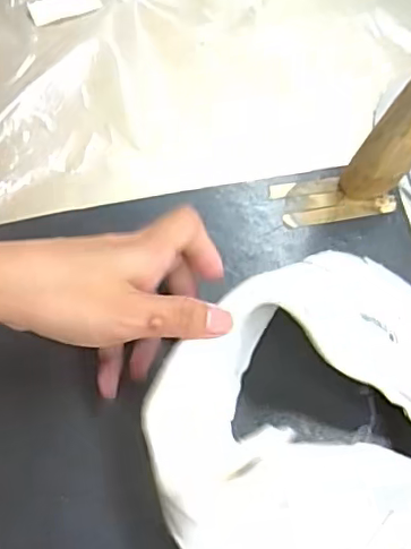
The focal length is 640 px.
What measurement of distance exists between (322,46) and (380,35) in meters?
0.044

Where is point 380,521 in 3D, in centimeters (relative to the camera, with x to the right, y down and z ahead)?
(8.8, 12.6, 33.9)

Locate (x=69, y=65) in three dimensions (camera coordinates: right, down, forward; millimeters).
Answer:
(-101, -155, 459)

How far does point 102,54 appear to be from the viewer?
0.471 m

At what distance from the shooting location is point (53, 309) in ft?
0.942

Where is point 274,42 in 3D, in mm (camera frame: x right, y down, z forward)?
(51, -179, 495)

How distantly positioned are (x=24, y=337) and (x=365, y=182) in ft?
0.752

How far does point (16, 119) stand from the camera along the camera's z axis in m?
0.443

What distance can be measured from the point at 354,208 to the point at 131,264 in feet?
0.615

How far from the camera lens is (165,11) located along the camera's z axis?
0.489 meters

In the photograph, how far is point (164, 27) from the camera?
1.597 feet

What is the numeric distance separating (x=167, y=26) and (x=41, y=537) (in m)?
0.369

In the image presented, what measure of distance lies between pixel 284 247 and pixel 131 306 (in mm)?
149

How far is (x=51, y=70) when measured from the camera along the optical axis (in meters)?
0.455

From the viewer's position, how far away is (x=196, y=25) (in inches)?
19.38

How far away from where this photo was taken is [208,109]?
0.472 m

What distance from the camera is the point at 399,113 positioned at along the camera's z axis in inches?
13.74

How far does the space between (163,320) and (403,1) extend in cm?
35.4
